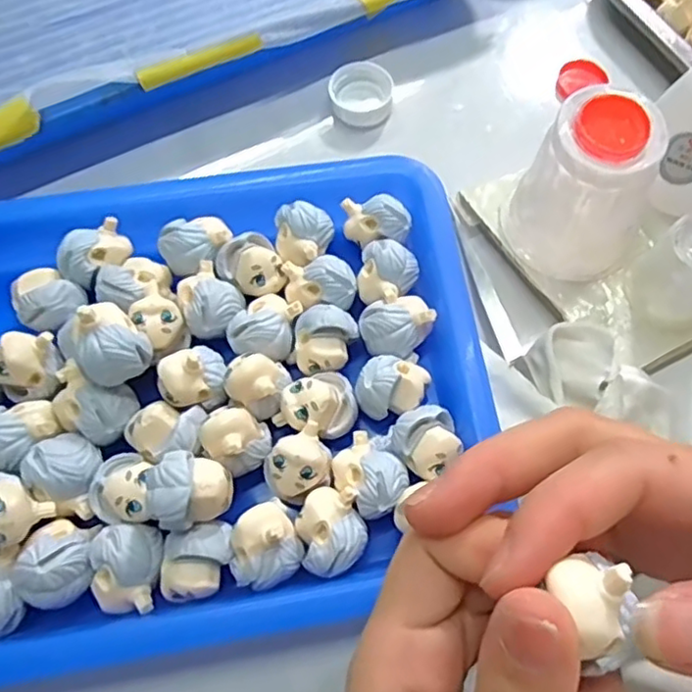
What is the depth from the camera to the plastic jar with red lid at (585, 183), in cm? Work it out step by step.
Edges: (646, 97), (546, 276)
Real size parallel to the image plane ≈ 8.2 cm
Apparent size = √((646 − 546)² + (276 − 97)²) = 205 px
Focal length ≈ 640 px
Depth = focal length × real size ÷ apparent size = 640 × 8.2 ÷ 205 = 25.6 cm
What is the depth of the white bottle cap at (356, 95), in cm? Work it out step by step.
Edges: (361, 61), (361, 129)
Real size parallel to the image plane ≈ 3.3 cm
Apparent size = 129 − 61 = 68 px
Depth = focal length × real size ÷ apparent size = 640 × 3.3 ÷ 68 = 31.1 cm
